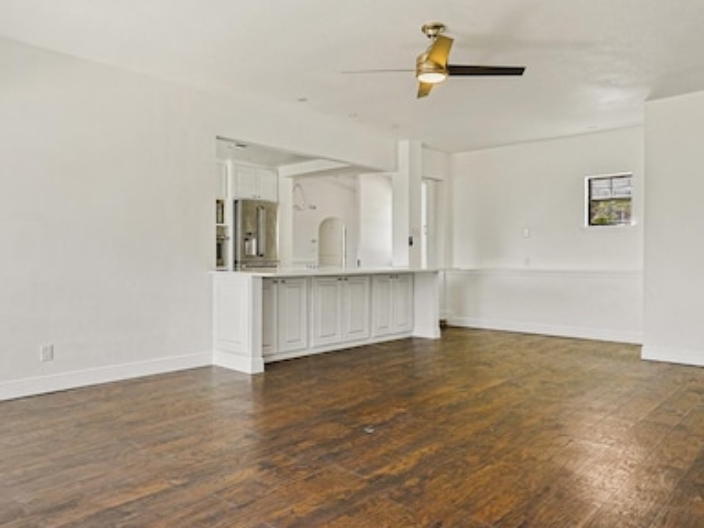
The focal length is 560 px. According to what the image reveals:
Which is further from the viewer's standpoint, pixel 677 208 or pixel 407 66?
pixel 677 208

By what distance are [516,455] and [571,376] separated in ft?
7.50

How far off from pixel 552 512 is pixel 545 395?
210cm

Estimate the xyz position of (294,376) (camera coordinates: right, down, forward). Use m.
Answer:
(-0.51, 0.99, 4.89)

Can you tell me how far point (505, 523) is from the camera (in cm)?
222

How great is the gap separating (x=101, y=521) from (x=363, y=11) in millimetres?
3171

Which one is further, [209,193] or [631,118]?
[631,118]

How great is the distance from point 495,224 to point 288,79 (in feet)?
14.6

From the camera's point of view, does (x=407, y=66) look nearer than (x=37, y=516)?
No

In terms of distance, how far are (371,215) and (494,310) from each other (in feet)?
10.2

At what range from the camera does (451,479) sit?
2668 millimetres

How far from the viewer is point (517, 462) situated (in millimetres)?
2880

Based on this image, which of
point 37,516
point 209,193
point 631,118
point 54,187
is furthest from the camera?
point 631,118

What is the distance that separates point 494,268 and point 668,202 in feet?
9.63

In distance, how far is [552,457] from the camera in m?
2.96

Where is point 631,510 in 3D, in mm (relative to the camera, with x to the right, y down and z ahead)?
(1163, 1028, 2361)

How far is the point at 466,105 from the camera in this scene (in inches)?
229

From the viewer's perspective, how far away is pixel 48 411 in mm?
3693

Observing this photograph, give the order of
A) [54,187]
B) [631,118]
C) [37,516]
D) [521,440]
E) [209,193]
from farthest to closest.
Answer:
[631,118] > [209,193] > [54,187] > [521,440] > [37,516]

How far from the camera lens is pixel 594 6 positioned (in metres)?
3.55

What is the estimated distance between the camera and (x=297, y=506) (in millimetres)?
2347

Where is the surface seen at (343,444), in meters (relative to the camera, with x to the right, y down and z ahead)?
(-0.05, 1.02, 3.14)

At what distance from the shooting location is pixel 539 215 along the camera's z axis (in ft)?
25.9
